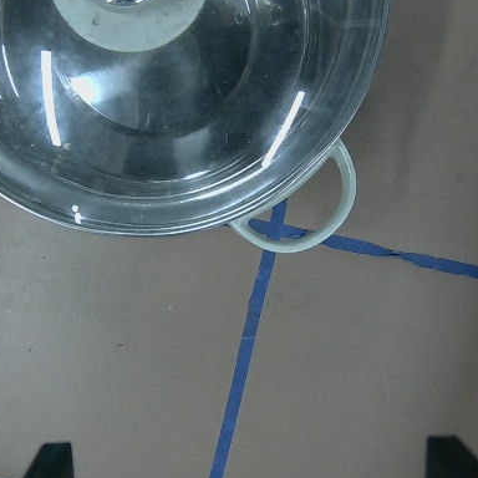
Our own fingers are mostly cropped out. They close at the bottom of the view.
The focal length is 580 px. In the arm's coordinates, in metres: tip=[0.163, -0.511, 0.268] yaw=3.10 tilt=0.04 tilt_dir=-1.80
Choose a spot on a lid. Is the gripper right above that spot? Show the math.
Lid: pixel (130, 87)
Going straight down, the gripper lands at: (218, 301)
Offset right in the image ≈ -0.058 m
Offset up in the image ≈ 0.150 m
Image right, in the arm's axes = (cos(yaw), sin(yaw)) = (cos(3.10), sin(3.10)) = (-0.999, 0.042)
Image up, in the arm's axes = (-sin(yaw), cos(yaw)) = (-0.042, -0.999)
Move = offset right × image right + offset up × image up = -0.058 × (-0.999, 0.042) + 0.150 × (-0.042, -0.999) = (0.052, -0.152) m
New position = tip + move = (0.163, -0.511) + (0.052, -0.152) = (0.215, -0.663) m
Distance to move = √(0.052² + (-0.152)²) = 0.161 m
Lined up (within 0.02 m)? 0.161 ≥ 0.02, so no
